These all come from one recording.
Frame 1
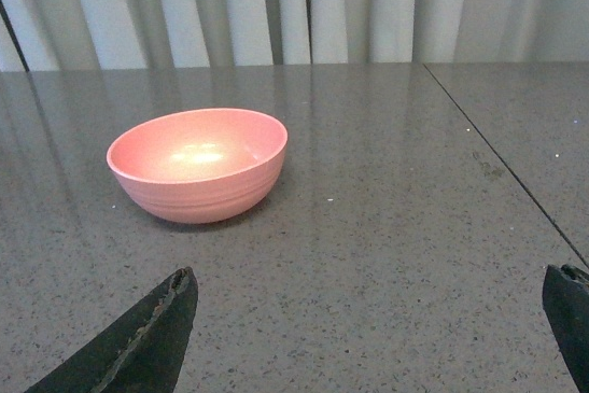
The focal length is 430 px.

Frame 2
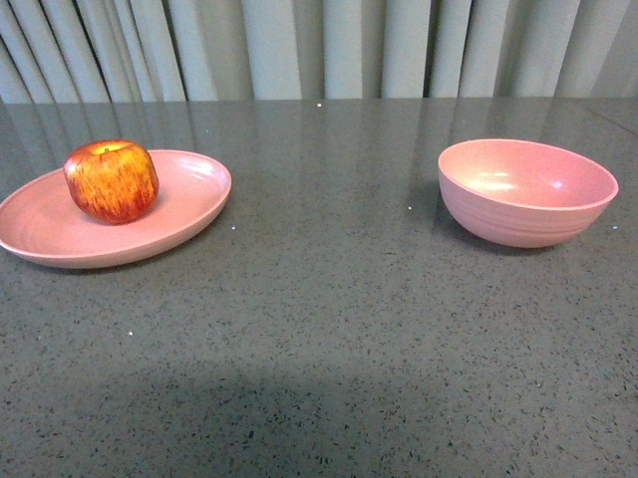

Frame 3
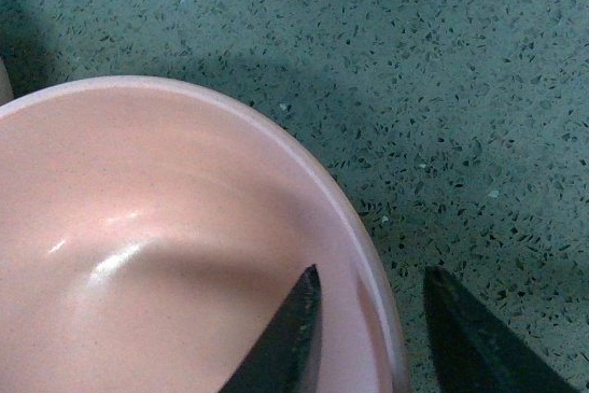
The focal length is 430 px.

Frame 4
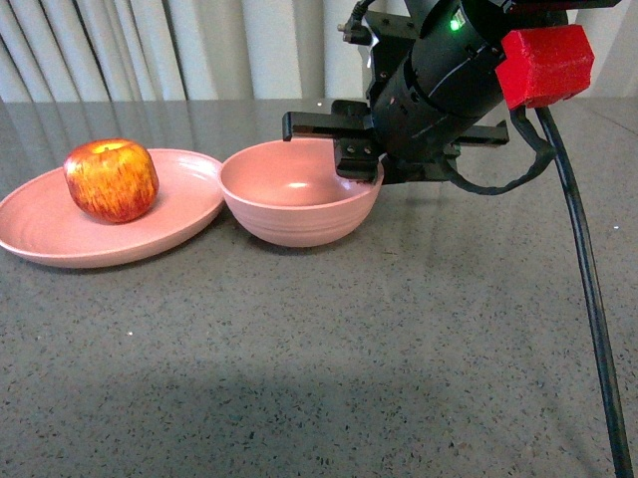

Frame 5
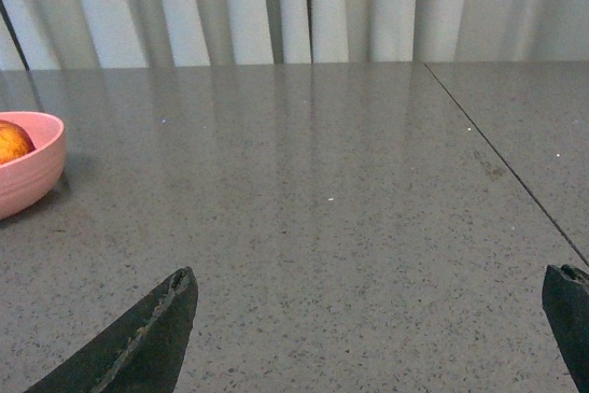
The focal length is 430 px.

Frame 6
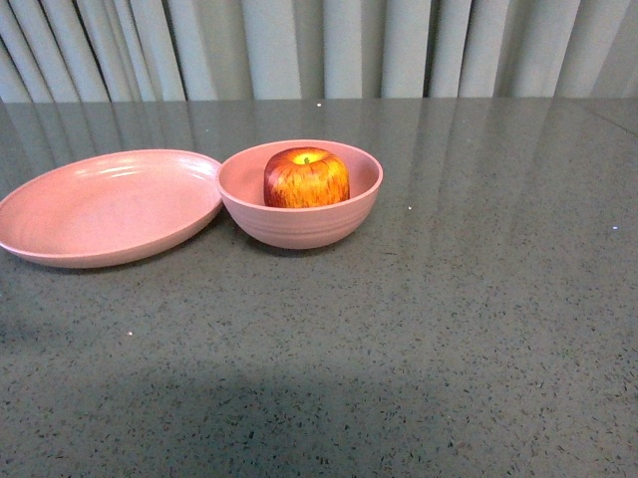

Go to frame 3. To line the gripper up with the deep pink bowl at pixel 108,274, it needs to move eight centimetres left.
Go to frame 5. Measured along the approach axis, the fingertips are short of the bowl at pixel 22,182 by nineteen centimetres.
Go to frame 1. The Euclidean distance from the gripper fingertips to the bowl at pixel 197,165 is thirty-two centimetres.
